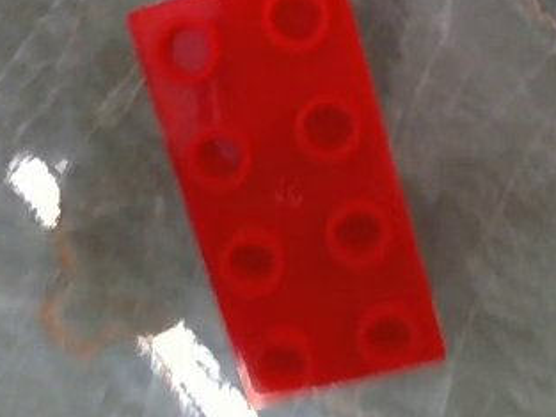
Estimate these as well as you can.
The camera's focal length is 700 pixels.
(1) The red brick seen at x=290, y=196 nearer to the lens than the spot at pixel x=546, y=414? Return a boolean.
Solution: True
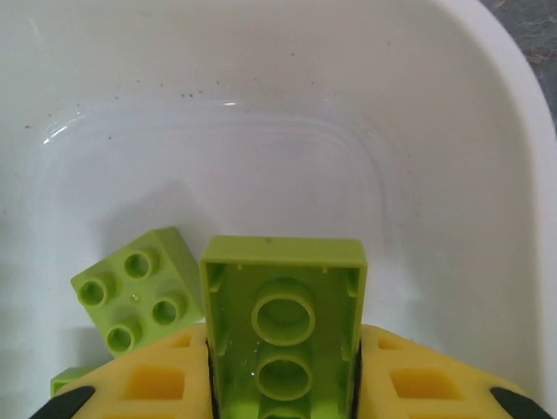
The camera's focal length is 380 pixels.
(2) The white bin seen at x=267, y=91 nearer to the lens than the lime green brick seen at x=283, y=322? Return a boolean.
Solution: False
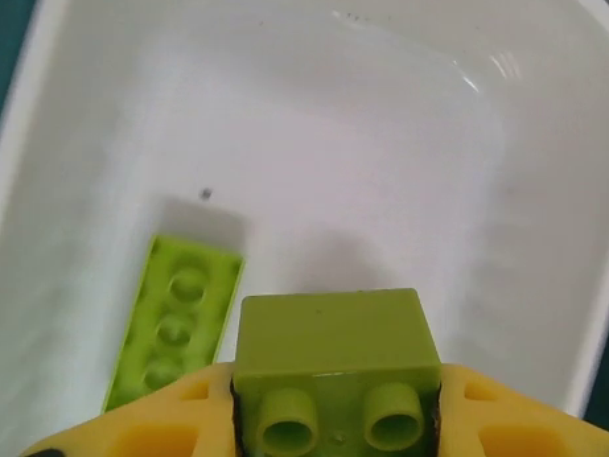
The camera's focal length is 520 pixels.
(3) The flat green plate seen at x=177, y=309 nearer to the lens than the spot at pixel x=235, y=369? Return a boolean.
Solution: False
